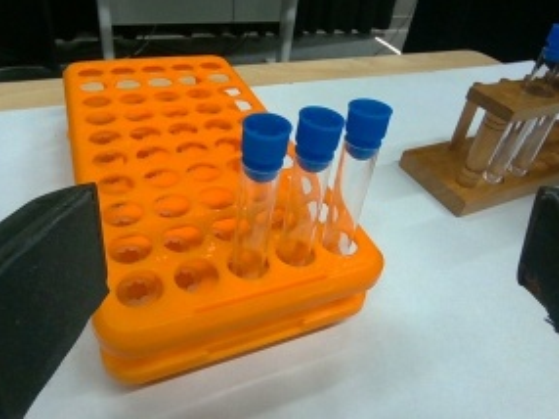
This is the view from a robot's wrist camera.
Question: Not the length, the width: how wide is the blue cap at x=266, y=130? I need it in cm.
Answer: 1.4 centimeters

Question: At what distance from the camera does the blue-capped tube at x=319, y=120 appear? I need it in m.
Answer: 0.150 meters

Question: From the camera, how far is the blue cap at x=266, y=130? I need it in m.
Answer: 0.141 meters

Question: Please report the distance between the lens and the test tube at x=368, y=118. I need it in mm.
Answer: 154 millimeters

